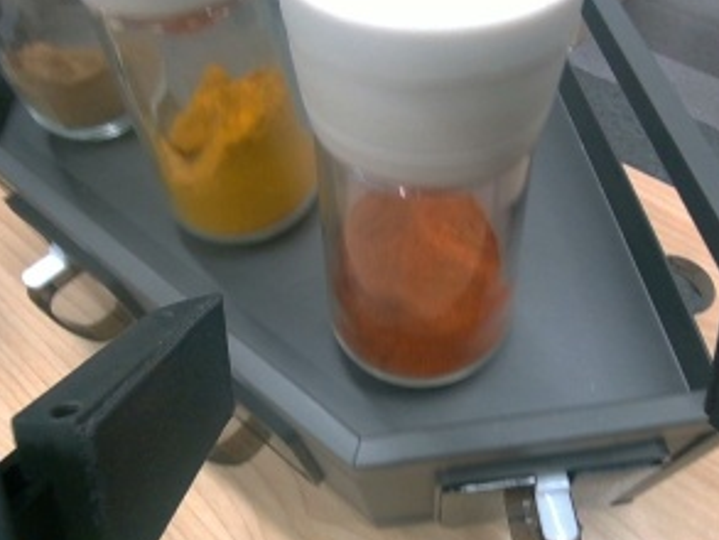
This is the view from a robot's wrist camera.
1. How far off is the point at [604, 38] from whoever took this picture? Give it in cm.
21.2cm
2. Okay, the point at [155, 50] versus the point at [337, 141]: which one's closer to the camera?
The point at [337, 141]
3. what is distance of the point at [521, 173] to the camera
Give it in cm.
11.9cm
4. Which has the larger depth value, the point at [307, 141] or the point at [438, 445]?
The point at [307, 141]
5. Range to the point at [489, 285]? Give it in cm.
14.5cm
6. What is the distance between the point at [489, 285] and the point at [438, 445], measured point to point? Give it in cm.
4.9cm
